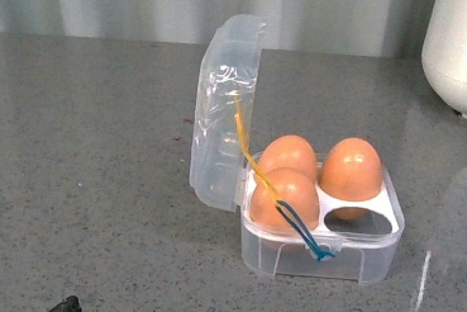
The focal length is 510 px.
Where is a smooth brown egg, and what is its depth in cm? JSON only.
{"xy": [294, 188], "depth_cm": 29.5}
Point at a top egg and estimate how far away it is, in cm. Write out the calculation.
Position in the image: (289, 151)
Opposite edges: (264, 151), (315, 160)
Size in the image = √((315 - 264)² + (160 - 151)²) = 52 px
True size ≈ 3.4 cm
Depth = focal length × true size / size in the image = 510 × 3.4 / 52 = 33.3 cm
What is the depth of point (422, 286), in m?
0.313
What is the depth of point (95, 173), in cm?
41.1
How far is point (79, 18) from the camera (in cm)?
74.7
